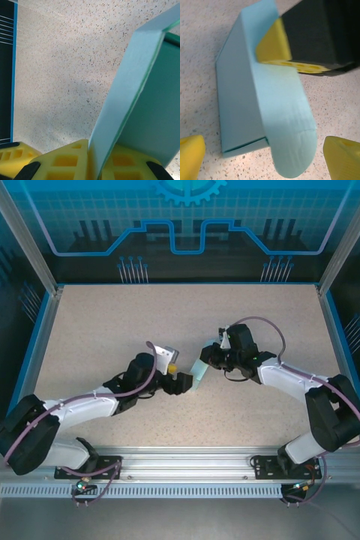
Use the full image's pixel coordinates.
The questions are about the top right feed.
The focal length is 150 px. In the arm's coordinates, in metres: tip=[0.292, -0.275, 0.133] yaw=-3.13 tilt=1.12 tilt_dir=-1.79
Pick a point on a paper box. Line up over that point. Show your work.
Paper box: at (239, 93)
Spot straight below the gripper: (225, 165)
Error right in the image ~ -0.008 m (measured parallel to the ground, though from here the point appears right of the landing spot)
Error up in the image ~ 0.060 m
Image right, in the arm's axes = (cos(yaw), sin(yaw)) = (cos(-3.13), sin(-3.13)) = (-1.000, -0.012)
Image up, in the arm's axes = (-sin(yaw), cos(yaw)) = (0.012, -1.000)
Move = error right * image right + error up * image up = -0.008 * (-1.000, -0.012) + 0.060 * (0.012, -1.000) = (0.009, -0.060) m
Target = tip + move = (0.292, -0.275) + (0.009, -0.060) = (0.301, -0.335) m
Length of the move = sqrt(0.009**2 + (-0.060)**2) = 0.061 m
Lined up to begin with (within 0.02 m)? 0.061 >= 0.02, so no
